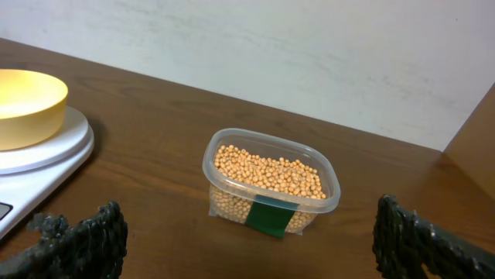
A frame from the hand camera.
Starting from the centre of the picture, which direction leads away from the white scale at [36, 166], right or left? right
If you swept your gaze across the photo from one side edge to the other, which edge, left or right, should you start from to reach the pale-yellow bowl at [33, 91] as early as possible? left
